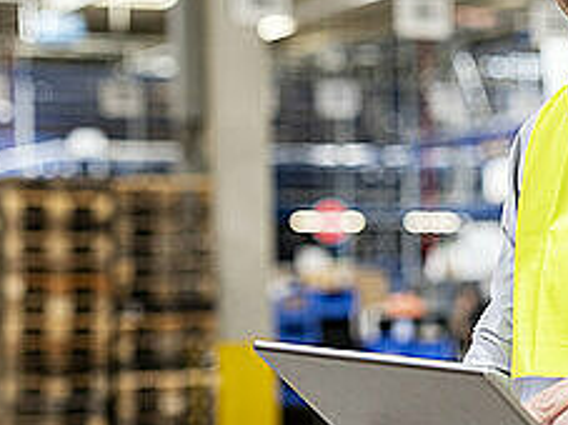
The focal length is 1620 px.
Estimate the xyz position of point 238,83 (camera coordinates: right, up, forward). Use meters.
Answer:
(-0.29, 0.84, 10.59)

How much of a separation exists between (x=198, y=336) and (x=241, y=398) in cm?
63

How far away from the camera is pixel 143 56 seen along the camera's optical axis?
1456cm

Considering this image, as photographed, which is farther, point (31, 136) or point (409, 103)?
point (409, 103)

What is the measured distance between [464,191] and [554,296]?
41.3 ft

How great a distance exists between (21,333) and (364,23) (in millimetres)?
4368

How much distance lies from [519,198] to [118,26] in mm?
12955

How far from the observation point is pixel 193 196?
1031 centimetres

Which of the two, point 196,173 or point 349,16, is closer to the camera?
point 196,173

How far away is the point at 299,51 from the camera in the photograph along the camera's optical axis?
1357 centimetres

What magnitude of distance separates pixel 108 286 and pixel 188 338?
2.04ft

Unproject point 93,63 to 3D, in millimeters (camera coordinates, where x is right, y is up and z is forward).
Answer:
(-1647, 1292, 14078)

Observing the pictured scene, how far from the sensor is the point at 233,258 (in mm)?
10426

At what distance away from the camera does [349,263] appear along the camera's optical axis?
14145 millimetres

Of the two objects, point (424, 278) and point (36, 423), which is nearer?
point (36, 423)

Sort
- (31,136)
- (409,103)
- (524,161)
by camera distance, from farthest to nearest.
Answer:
1. (409,103)
2. (31,136)
3. (524,161)

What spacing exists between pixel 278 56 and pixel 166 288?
3.88 m

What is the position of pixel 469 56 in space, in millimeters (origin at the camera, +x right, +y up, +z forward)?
(1735, 1465, 15071)

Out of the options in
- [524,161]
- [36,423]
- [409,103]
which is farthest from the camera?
[409,103]

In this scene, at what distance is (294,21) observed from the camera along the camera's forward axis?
13175mm

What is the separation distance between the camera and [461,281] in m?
13.1

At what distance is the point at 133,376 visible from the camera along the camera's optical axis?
384 inches

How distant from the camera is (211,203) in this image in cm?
1040
